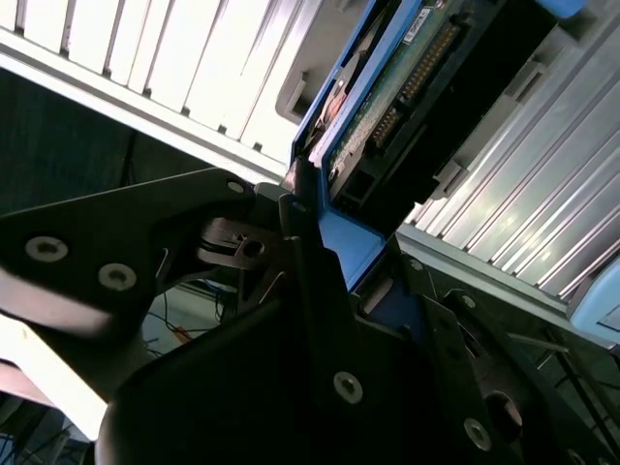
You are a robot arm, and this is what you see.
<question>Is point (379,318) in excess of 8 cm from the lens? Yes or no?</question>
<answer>yes</answer>
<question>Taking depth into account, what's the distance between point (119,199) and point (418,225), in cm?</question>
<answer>40.2 cm</answer>
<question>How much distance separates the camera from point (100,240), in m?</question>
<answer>0.074 m</answer>
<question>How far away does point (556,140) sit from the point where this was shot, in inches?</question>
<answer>15.6 in</answer>
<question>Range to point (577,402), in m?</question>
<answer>1.609 m</answer>
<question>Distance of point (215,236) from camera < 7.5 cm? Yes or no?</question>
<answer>no</answer>
